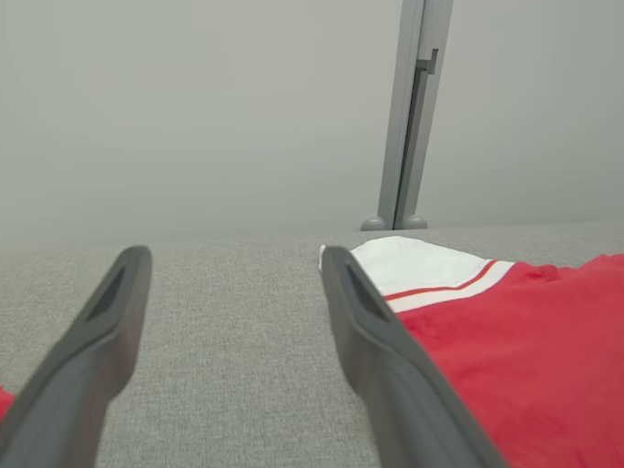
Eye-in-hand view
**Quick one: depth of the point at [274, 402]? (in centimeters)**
24.1 centimeters

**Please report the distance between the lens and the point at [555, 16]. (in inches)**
26.0 inches

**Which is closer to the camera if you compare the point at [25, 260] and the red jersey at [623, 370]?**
The red jersey at [623, 370]

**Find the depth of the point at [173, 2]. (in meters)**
0.564 meters

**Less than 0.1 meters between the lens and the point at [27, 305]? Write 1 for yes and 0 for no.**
0

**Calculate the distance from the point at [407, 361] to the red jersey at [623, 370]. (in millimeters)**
238 millimeters

